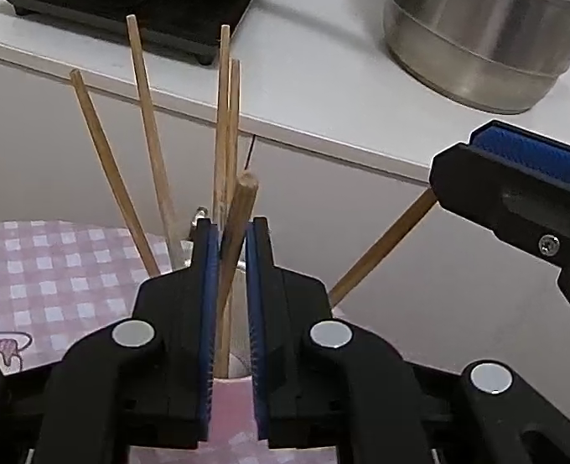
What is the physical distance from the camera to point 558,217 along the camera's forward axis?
109 millimetres

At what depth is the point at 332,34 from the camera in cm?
63.9

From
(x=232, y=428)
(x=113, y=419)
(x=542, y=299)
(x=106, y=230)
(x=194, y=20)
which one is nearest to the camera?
(x=113, y=419)

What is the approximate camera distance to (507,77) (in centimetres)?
54.8

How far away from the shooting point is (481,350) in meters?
0.67

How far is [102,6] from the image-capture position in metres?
0.47

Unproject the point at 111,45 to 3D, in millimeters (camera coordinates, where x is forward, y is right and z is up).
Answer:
(494, -181, 190)

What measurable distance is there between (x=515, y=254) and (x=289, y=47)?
357mm

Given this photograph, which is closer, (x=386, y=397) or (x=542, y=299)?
(x=386, y=397)

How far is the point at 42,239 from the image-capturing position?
393 mm

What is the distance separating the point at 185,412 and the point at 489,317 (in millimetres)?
617

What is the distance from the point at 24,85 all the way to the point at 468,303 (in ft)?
1.85

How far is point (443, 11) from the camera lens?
1.730ft

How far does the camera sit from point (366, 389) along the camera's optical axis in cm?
7.4

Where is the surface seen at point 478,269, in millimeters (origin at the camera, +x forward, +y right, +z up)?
(565, 219, -51)

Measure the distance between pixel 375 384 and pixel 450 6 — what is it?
0.55m

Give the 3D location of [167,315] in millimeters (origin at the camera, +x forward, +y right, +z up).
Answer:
(92, -21, -16)

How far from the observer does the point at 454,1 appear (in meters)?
0.51

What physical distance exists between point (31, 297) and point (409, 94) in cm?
44.9

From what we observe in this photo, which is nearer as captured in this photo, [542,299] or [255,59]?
[255,59]

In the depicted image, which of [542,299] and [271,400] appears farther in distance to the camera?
[542,299]

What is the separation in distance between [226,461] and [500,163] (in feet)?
0.90

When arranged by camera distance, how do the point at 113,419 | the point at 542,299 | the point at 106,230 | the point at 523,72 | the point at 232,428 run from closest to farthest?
the point at 113,419 → the point at 232,428 → the point at 106,230 → the point at 523,72 → the point at 542,299
